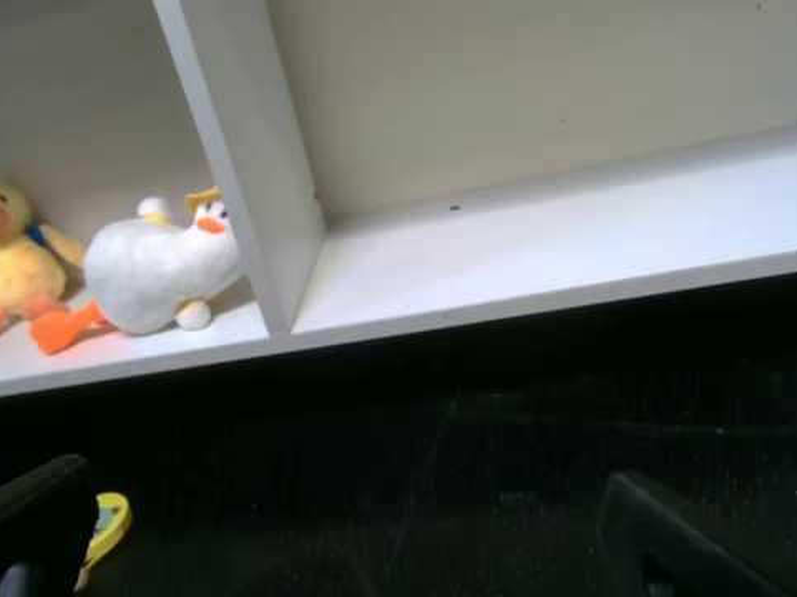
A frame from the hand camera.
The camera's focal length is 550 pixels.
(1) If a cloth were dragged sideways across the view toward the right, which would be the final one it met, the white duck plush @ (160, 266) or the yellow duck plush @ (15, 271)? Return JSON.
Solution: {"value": "the white duck plush"}
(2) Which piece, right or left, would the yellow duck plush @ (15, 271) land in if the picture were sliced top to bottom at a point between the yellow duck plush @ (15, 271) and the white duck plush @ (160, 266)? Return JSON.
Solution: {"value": "left"}
